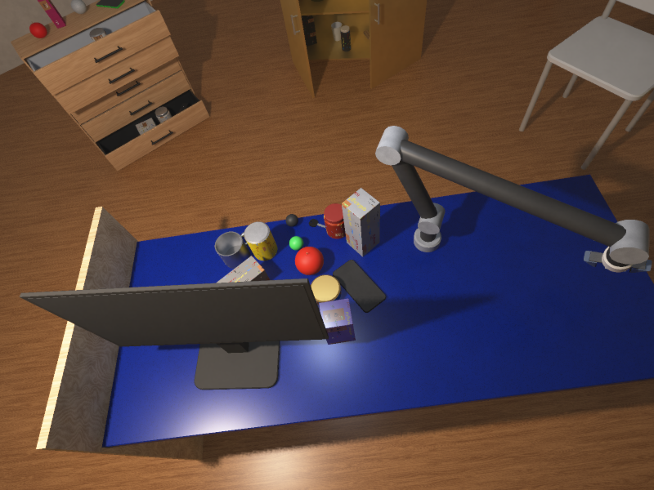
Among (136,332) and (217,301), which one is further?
(136,332)

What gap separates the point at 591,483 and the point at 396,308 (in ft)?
3.348

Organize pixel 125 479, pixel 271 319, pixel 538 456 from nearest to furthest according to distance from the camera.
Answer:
pixel 271 319 < pixel 538 456 < pixel 125 479

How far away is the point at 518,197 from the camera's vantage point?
0.780 meters

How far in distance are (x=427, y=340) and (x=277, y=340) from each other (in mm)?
389

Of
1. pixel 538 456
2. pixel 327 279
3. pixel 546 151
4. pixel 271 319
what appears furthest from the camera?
pixel 546 151

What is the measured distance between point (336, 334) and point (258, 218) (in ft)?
4.052

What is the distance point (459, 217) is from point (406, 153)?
422mm

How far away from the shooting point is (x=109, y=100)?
220.8cm

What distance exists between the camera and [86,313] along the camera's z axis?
752 mm

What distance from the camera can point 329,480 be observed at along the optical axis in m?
1.449

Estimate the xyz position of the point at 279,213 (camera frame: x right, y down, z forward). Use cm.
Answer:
(-25.4, -16.7, 208.5)

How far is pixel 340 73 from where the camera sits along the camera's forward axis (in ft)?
8.554

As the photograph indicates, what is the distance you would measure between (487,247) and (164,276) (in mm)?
960

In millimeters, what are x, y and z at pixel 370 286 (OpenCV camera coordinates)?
(122, 115, 1095)

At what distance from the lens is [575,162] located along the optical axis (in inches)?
80.20

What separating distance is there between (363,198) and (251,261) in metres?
0.359

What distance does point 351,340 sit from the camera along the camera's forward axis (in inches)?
40.57

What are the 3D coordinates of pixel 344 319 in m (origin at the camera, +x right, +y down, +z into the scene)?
(0.041, 0.176, 0.926)

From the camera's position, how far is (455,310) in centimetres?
104.2

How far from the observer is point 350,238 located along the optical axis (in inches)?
44.50
